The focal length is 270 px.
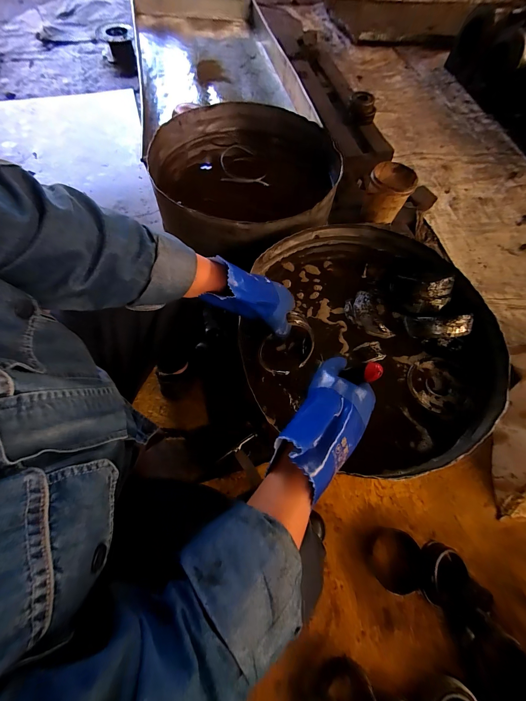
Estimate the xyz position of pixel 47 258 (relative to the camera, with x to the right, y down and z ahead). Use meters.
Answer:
(-0.196, -0.084, 0.251)

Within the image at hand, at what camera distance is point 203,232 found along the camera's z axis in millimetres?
678

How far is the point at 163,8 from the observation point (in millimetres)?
1295

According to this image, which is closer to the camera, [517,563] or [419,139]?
[517,563]

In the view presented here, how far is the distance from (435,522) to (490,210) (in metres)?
1.136

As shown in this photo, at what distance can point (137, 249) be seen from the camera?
316 millimetres

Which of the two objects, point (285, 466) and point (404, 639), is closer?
point (285, 466)

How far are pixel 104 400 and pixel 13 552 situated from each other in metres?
0.140

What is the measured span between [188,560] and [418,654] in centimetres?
70.7

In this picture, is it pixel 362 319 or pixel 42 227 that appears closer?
pixel 42 227

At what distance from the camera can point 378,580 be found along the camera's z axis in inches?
24.02

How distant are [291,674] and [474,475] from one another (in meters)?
0.620

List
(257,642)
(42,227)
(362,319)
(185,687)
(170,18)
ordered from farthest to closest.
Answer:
(170,18), (362,319), (42,227), (257,642), (185,687)

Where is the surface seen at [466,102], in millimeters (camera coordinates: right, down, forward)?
(884, -1077, 1194)

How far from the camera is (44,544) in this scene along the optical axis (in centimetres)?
16.7

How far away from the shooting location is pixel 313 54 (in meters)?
1.215

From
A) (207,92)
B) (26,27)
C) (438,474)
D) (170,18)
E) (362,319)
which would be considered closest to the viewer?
(362,319)

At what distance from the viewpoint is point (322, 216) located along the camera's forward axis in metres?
0.700

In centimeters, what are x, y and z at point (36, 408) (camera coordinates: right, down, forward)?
(-17.5, 4.5, 21.3)

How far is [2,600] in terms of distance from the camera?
142mm

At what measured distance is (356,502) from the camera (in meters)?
0.692

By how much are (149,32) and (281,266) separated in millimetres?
1559

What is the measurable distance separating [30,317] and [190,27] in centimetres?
178.9
